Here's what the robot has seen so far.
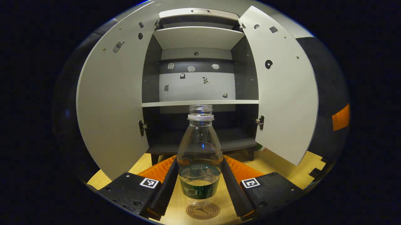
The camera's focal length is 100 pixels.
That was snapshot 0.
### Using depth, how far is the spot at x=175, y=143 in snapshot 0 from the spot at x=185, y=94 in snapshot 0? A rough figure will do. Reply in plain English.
The 3D distance between the spot at x=175, y=143 in snapshot 0 and the spot at x=185, y=94 in snapshot 0 comes to 34 cm.

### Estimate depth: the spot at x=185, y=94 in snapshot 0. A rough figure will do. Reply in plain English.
The spot at x=185, y=94 in snapshot 0 has a depth from the camera of 60 cm.

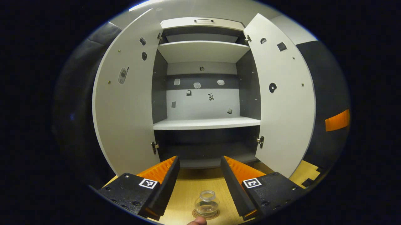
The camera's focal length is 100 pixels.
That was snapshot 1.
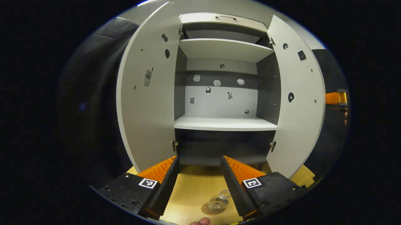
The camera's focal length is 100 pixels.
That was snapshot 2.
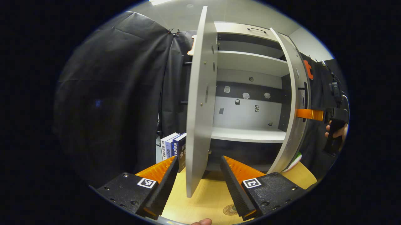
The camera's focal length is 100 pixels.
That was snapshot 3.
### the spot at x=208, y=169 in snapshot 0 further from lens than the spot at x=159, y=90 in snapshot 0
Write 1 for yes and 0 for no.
0

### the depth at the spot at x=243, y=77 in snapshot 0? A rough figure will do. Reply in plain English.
From the lens, the spot at x=243, y=77 in snapshot 0 is about 49 cm away.

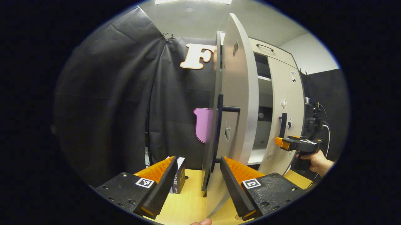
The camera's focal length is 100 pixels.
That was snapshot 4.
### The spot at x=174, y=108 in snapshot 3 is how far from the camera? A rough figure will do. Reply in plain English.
Looking through the camera, the spot at x=174, y=108 in snapshot 3 is about 78 cm away.

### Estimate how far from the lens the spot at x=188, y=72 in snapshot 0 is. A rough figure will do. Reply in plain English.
The spot at x=188, y=72 in snapshot 0 appears at a camera distance of 57 cm.

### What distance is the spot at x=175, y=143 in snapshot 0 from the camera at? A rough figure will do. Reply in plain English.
The spot at x=175, y=143 in snapshot 0 is at a depth of 40 cm.

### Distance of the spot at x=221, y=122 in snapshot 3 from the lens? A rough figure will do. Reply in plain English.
Seen from the camera, the spot at x=221, y=122 in snapshot 3 lies at a depth of 67 cm.

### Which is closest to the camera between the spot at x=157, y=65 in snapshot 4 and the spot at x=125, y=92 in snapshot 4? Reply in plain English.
When the spot at x=157, y=65 in snapshot 4 and the spot at x=125, y=92 in snapshot 4 are compared by distance to the camera, the closer is the spot at x=125, y=92 in snapshot 4.

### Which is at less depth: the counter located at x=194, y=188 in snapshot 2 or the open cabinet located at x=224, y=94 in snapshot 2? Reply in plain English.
The counter located at x=194, y=188 in snapshot 2 and the open cabinet located at x=224, y=94 in snapshot 2 differ in depth, and the closer of them is the counter.

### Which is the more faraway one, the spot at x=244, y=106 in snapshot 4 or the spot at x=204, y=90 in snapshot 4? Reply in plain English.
Between the spot at x=244, y=106 in snapshot 4 and the spot at x=204, y=90 in snapshot 4, the more distant from the lens is the spot at x=204, y=90 in snapshot 4.

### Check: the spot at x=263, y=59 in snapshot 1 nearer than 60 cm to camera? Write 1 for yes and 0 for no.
1

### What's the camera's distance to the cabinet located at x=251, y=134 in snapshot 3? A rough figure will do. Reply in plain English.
The cabinet located at x=251, y=134 in snapshot 3 sits 45 cm from the camera.

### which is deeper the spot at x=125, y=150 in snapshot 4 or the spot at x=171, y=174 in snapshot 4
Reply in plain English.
Between the spot at x=125, y=150 in snapshot 4 and the spot at x=171, y=174 in snapshot 4, the one lying at greater depth is the spot at x=125, y=150 in snapshot 4.

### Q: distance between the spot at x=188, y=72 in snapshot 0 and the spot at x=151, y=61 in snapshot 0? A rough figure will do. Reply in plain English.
The spot at x=188, y=72 in snapshot 0 and the spot at x=151, y=61 in snapshot 0 are 25 cm apart.

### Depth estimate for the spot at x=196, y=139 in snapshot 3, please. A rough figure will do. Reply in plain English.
From the lens, the spot at x=196, y=139 in snapshot 3 is about 18 cm away.

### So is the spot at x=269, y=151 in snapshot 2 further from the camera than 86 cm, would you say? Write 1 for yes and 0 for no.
0

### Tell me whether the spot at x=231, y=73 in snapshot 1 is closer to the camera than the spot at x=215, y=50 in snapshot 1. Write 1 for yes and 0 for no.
0

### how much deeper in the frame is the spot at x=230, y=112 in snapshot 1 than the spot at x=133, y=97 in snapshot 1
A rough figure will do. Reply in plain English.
Compared with the spot at x=133, y=97 in snapshot 1, the spot at x=230, y=112 in snapshot 1 is farther from the lens by 42 cm.

